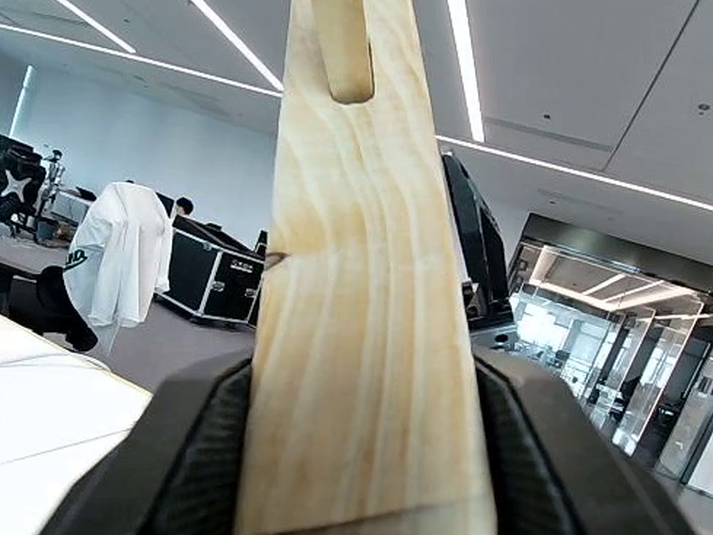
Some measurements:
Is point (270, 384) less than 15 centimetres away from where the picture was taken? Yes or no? Yes
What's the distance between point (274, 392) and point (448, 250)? About 4.2 centimetres
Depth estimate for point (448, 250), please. About 8.6 centimetres
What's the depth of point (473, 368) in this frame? About 7.3 centimetres
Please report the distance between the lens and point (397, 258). About 8.5 centimetres
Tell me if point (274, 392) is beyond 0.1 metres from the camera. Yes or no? No
